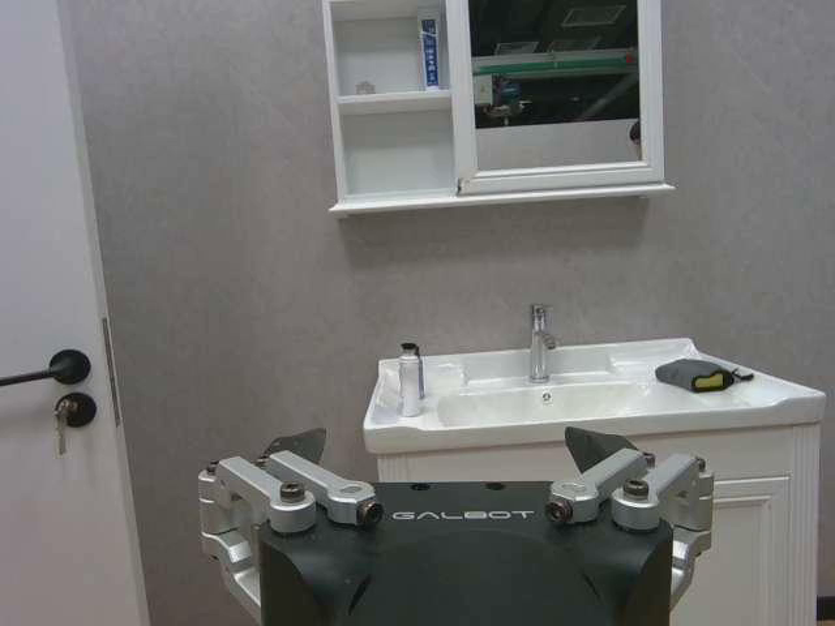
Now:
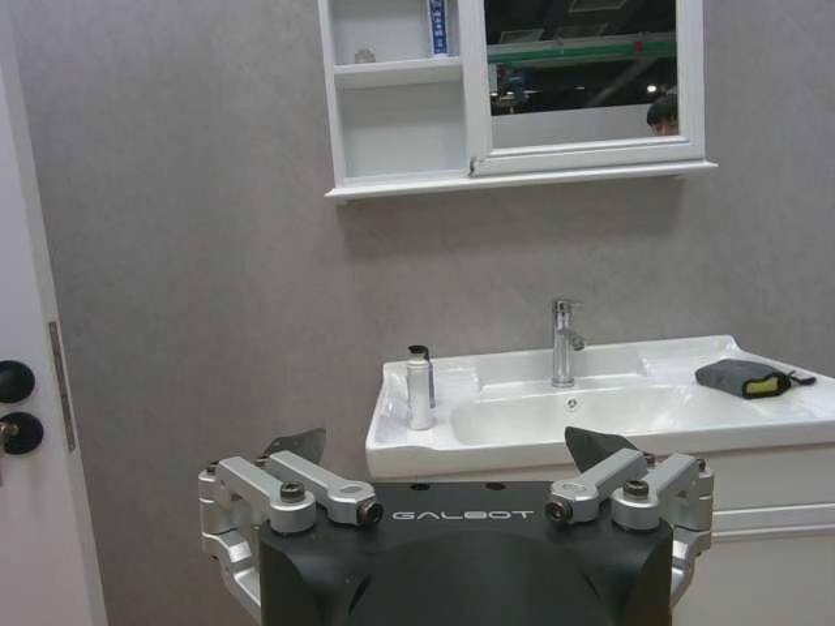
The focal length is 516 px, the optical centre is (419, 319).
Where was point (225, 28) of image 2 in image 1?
[241, 60]
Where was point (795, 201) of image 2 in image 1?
[746, 219]
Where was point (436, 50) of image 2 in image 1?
[428, 82]
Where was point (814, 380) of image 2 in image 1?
[752, 376]
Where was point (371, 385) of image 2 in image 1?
[367, 379]
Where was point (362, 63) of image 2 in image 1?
[362, 94]
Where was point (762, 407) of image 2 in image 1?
[708, 400]
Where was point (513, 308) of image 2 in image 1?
[495, 312]
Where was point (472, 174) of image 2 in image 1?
[459, 192]
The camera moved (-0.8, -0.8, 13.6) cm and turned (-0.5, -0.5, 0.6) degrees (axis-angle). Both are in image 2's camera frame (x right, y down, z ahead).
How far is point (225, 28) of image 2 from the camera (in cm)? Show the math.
Match in image 1: (241, 60)
Lens distortion: small
Corrected for the turn = (241, 60) rotated by (0.5, 0.5, -0.6) degrees = (243, 57)
Parallax in y = 57 − 28 = 29 px
Pixels from centre = 57 − 319 = -262 px
Depth = (focal length × move down − pixels from centre × move ahead) / parallax = (516 × (-0.8) − (-262) × 13.6) / 29 = (-412.8 − (-3563.2)) / 29 = 3150.4 / 29 = 108.6 cm
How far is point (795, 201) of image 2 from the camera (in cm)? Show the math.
Match in image 1: (746, 219)
Lens distortion: small
Corrected for the turn = (746, 219) rotated by (0.5, 0.5, -0.6) degrees = (752, 210)
Parallax in x = 752 − 795 = -43 px
Pixels from centre = 752 − 419 = 333 px
Depth = (focal length × move right − pixels from centre × move ahead) / parallax = (516 × (-0.8) − 333 × 13.6) / (-43) = (-412.8 − 4528.8) / (-43) = -4941.6 / (-43) = 114.9 cm
